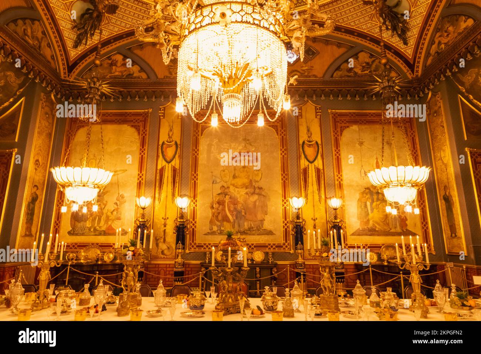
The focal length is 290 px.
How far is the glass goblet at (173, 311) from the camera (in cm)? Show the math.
Endpoints: (173, 300), (172, 320)
True span ≈ 23.1 cm
Apparent span = √((173 − 172)² + (320 − 300)²) = 20 px
Distance = focal length × true span ÷ apparent span = 290 × 23.1 ÷ 20 = 334.9 cm
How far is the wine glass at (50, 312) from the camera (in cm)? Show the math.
Endpoints: (50, 302), (49, 320)
True span ≈ 22.0 cm
Apparent span = √((50 − 49)² + (320 − 302)²) = 18 px
Distance = focal length × true span ÷ apparent span = 290 × 22.0 ÷ 18 = 354.4 cm
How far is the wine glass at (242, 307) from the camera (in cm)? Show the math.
Endpoints: (242, 298), (241, 320)
True span ≈ 26.4 cm
Apparent span = √((242 − 241)² + (320 − 298)²) = 22 px
Distance = focal length × true span ÷ apparent span = 290 × 26.4 ÷ 22 = 348.0 cm
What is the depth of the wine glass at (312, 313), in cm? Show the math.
Endpoints: (312, 305), (312, 320)
True span ≈ 17.3 cm
Apparent span = 320 − 305 = 15 px
Distance = focal length × true span ÷ apparent span = 290 × 17.3 ÷ 15 = 334.5 cm
